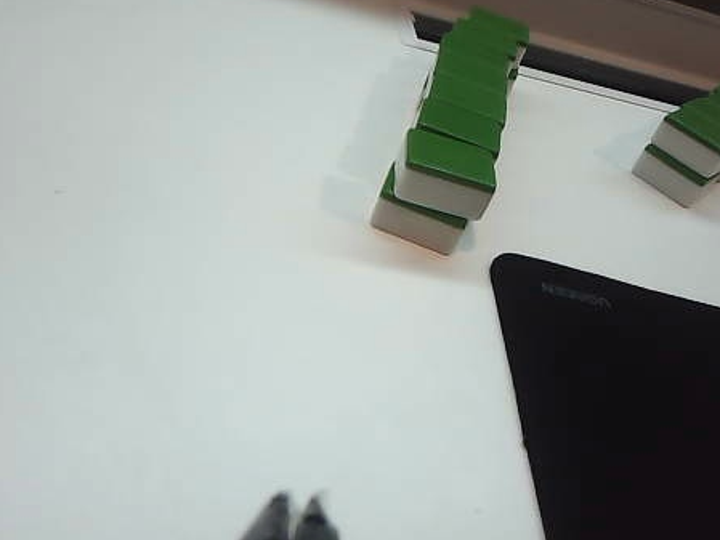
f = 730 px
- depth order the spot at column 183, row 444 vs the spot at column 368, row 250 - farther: spot at column 368, row 250
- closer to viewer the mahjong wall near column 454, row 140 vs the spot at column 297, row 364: spot at column 297, row 364
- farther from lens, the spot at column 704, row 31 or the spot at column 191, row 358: spot at column 704, row 31
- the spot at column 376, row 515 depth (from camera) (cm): 24
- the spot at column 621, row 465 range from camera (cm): 28
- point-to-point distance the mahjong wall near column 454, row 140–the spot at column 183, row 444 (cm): 19
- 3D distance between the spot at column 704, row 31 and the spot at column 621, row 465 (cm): 53
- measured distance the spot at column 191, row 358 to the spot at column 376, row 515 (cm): 8
